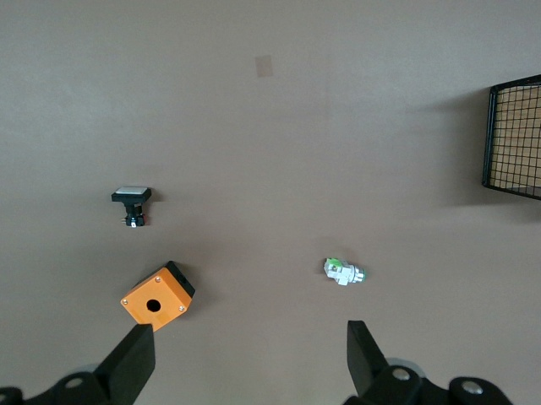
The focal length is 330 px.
In this image, the depth of the orange box at (157, 295) is roughly 0.498 m.
Going straight from the orange box at (157, 295) to point (158, 354) covers 0.163 m.
The range from the camera to point (135, 197) is 0.493 m.
Out of point (235, 117) and point (158, 354), the one further from the camera is point (158, 354).
The depth of point (64, 185) is 0.520 m.
The estimated depth of point (154, 136) from the camera is 0.505 m.
Weighing point (112, 305) against point (516, 90) for camera distance, the nearer is point (516, 90).
